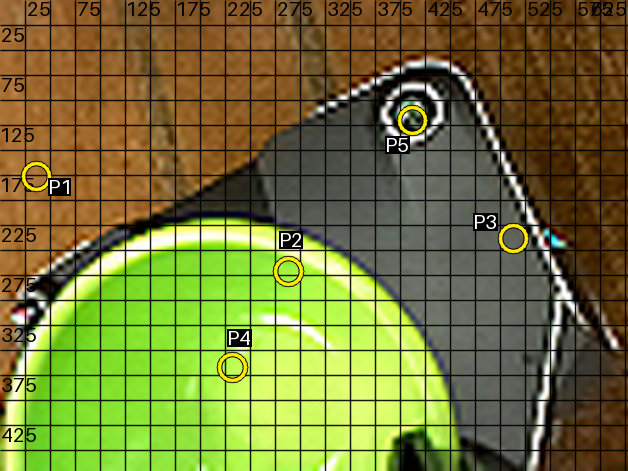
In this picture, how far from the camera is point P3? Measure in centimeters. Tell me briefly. Close to 39.2cm.
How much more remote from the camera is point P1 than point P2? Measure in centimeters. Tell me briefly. Around 92.6cm deeper.
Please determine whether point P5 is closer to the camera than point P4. No
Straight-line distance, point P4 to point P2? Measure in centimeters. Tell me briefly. About 3.7cm.
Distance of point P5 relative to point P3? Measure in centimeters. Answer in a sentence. They're about 13.4cm apart.
